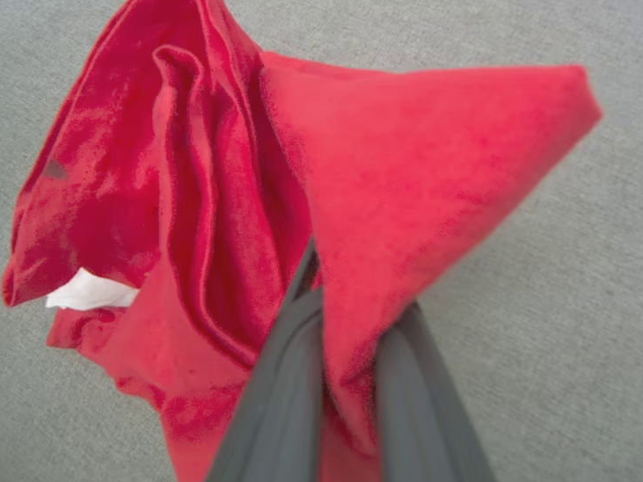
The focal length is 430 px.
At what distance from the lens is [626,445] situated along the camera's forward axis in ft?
0.575

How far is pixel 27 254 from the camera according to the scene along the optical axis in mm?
152

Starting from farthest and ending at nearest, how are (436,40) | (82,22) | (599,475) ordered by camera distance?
(82,22) → (436,40) → (599,475)

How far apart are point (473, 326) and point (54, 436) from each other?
0.211 m

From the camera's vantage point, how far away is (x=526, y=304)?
0.195m

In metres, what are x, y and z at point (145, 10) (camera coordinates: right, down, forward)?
(-0.061, -0.079, 0.144)

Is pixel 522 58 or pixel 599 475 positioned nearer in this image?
pixel 599 475

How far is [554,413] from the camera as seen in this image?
0.182 meters

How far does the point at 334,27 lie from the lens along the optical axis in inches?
10.33

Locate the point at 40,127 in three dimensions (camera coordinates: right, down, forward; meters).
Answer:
(-0.175, -0.070, 0.267)

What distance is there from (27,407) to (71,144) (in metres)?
0.156

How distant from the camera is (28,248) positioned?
0.496 ft

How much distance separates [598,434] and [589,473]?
16 millimetres

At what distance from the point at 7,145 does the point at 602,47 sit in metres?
0.369

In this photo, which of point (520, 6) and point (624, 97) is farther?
point (520, 6)

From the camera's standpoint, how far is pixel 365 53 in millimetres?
252

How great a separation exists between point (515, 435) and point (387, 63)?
0.671 feet

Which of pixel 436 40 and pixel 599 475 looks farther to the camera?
pixel 436 40

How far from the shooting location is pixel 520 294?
0.646ft

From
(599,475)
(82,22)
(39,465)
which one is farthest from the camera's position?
(82,22)

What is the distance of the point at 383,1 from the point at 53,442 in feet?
1.023

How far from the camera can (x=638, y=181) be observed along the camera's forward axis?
0.206m

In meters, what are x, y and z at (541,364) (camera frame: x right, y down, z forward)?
(0.097, 0.055, 0.188)
